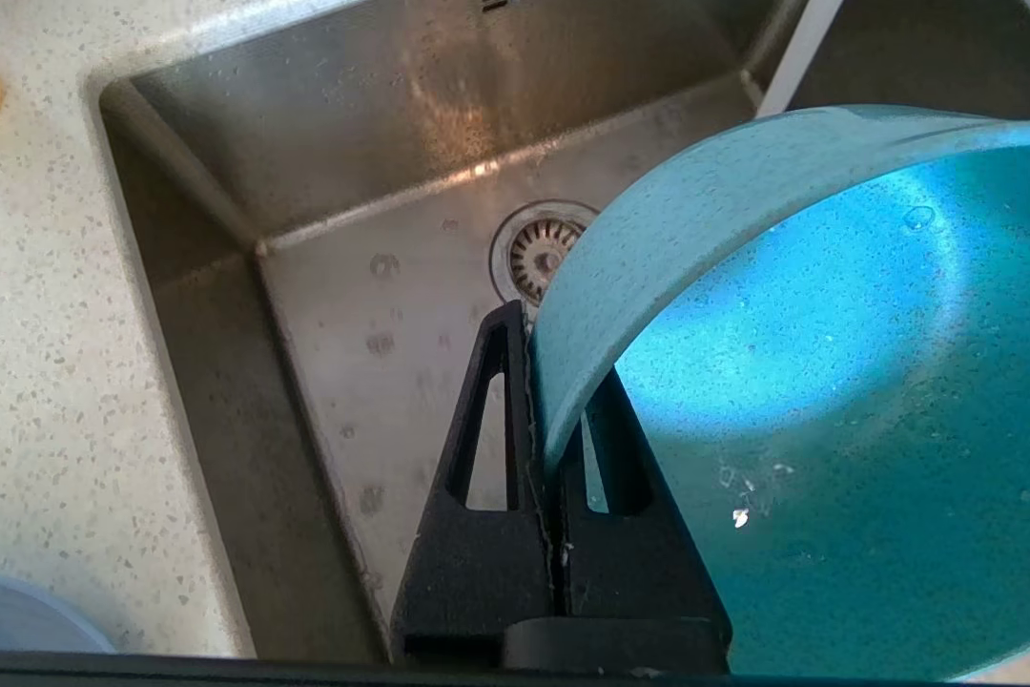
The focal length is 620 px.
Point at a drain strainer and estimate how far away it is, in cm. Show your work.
Pixel: (537, 237)
Opposite edges: (500, 295), (561, 200)
Size in the image = sqrt((561 - 500)^2 + (295 - 200)^2) = 113 px
Real size: about 9.6 cm
Depth = focal length * real size / size in the image = 620 * 9.6 / 113 = 52.7 cm
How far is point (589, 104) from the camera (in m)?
0.469
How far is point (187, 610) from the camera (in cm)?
24.3
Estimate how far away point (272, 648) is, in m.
0.267
